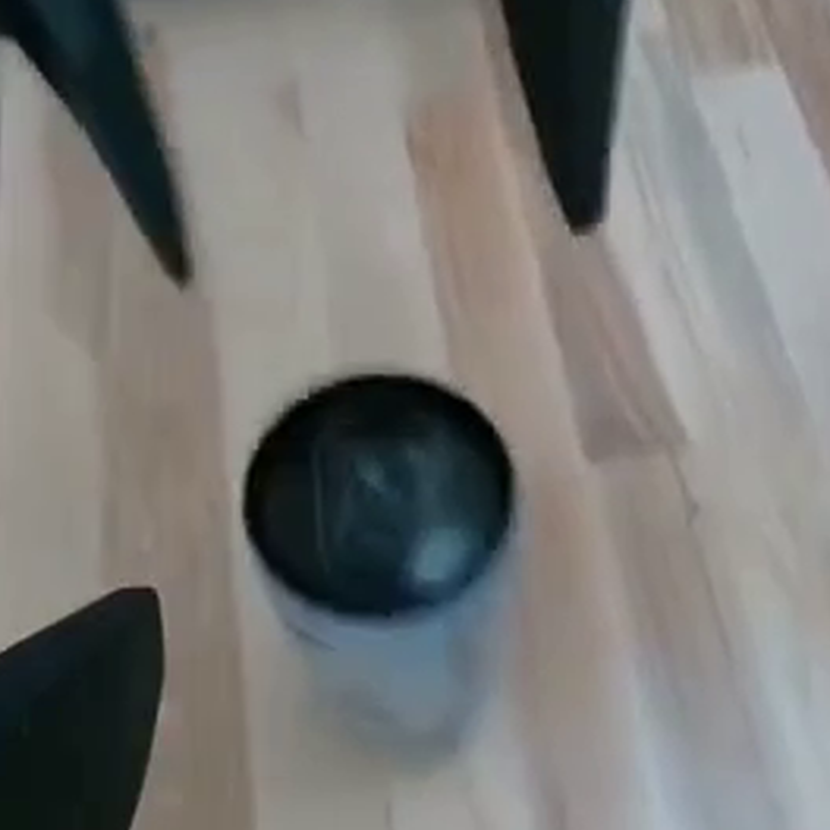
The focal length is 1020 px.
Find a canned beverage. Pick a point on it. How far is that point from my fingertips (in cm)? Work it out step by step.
Where the fingertips would meet: pixel (548, 643), depth ≈ 10.9 cm
Canned beverage: pixel (381, 479), depth ≈ 20.4 cm
Forward = object depth − fingertip depth = 20.4 − 10.9 = 9.5 cm
Right of the fingertips ≈ -2.4 cm
Down from the fingertips ≈ -1.7 cm
Total distance = √(forward² + right² + down²) = √(9.5² + (-2.4)² + (-1.7)²) = 9.9 cm
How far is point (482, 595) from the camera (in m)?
0.209
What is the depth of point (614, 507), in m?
0.368
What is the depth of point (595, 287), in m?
0.409
